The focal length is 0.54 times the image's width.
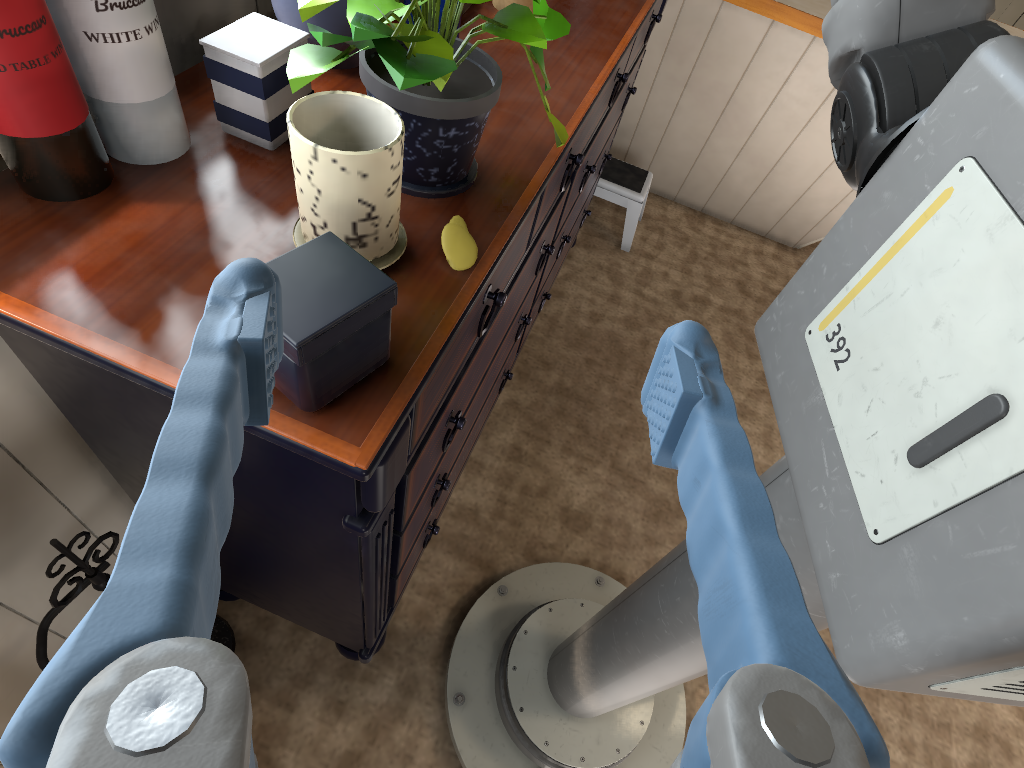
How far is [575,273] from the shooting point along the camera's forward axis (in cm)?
211.9

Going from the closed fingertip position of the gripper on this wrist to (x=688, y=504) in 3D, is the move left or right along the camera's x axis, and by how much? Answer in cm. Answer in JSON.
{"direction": "right", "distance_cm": 5.3}

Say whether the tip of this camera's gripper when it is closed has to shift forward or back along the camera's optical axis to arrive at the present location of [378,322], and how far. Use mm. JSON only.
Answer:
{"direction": "forward", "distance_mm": 228}

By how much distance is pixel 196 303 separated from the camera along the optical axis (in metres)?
0.453

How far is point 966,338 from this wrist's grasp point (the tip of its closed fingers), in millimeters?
292

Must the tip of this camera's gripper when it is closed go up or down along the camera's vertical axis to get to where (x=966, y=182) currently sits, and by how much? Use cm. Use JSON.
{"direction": "up", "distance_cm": 10.2}

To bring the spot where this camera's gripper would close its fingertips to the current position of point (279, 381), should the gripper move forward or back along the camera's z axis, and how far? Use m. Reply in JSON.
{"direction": "forward", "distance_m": 0.228}

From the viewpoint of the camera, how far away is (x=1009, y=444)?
0.277 meters

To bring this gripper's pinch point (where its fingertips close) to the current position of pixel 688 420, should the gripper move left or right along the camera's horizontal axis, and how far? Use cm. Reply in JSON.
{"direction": "right", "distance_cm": 5.8}

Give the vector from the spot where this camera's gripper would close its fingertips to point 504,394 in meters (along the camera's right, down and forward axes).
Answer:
(-0.012, 0.046, 1.552)

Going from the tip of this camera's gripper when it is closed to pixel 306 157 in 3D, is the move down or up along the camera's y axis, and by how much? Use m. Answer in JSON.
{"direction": "up", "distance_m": 0.151}

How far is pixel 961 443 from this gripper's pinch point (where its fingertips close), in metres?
0.284

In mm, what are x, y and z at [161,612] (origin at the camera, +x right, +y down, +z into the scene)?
(-45, 29, 73)

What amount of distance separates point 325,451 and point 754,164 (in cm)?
225.0

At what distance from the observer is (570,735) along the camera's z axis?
1105mm

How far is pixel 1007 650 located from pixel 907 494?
0.284 feet

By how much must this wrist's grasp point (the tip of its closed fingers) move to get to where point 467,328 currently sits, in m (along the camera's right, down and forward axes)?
(-0.039, -0.049, 0.469)

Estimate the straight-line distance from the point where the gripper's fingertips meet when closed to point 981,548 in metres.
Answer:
0.284

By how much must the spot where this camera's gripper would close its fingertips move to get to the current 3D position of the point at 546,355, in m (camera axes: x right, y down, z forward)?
(0.124, -0.079, 1.677)

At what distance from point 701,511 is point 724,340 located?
6.826 ft
